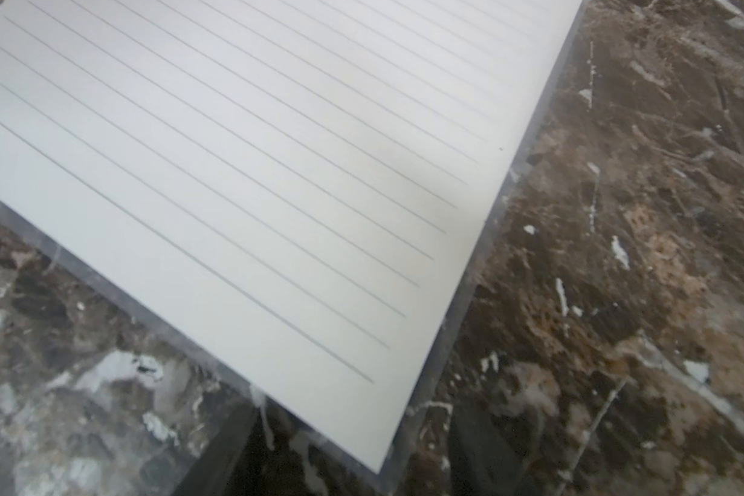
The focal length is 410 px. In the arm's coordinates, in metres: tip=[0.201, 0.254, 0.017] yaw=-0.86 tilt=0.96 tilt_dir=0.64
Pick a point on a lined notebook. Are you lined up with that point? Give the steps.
Lined notebook: at (243, 90)
Where the gripper would land if it went straight down: (355, 424)
Offset right in the image ≈ -0.038 m
Offset up in the image ≈ 0.091 m
Image right, in the arm's axes = (cos(yaw), sin(yaw)) = (cos(-0.86), sin(-0.86)) = (0.652, -0.758)
Image up, in the arm's axes = (-sin(yaw), cos(yaw)) = (0.758, 0.652)
Move = offset right × image right + offset up × image up = -0.038 × (0.652, -0.758) + 0.091 × (0.758, 0.652) = (0.044, 0.088) m
New position = tip + move = (0.201, 0.254) + (0.044, 0.088) = (0.245, 0.342) m
Length of the move = √(0.044² + 0.088²) = 0.098 m
Lined up (within 0.02 m)? 0.098 ≥ 0.02, so no
